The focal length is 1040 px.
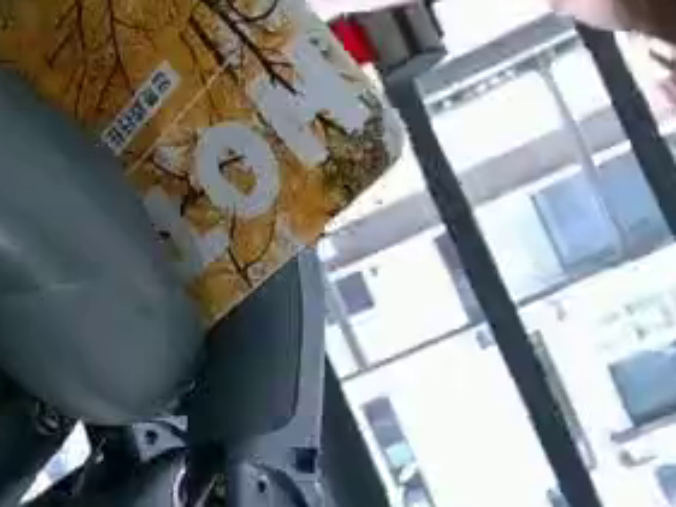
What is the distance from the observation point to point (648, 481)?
329.6cm

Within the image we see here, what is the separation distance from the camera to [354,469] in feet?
11.29

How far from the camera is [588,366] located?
338.7cm

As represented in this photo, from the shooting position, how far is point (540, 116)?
3.55 metres

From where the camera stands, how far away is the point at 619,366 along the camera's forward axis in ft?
11.07

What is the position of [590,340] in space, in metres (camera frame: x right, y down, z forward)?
(0.788, 0.282, 3.399)

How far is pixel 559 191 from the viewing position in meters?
3.50

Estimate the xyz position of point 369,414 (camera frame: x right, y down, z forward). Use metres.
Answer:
(0.096, 0.538, 3.458)

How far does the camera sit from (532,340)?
11.166ft

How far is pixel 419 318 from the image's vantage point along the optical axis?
11.453 feet

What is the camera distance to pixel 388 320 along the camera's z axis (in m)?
3.51
